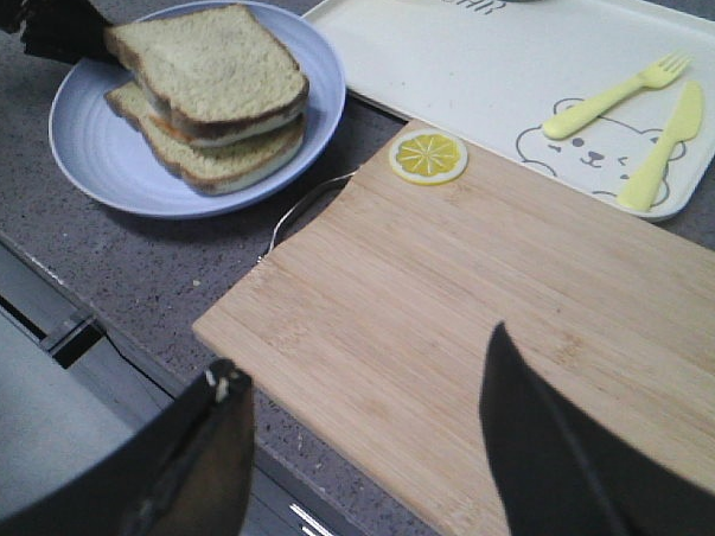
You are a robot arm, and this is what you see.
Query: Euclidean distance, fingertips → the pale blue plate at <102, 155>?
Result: 41.6 centimeters
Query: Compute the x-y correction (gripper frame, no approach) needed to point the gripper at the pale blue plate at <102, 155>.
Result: Left: 20.4 centimeters; down: 3.2 centimeters
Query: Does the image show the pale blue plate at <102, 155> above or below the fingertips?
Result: Above
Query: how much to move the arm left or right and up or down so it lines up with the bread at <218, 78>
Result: Left: 10.5 centimeters; up: 2.8 centimeters
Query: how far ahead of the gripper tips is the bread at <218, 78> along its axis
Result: 35.4 centimeters
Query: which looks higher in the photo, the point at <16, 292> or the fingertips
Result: The point at <16, 292>
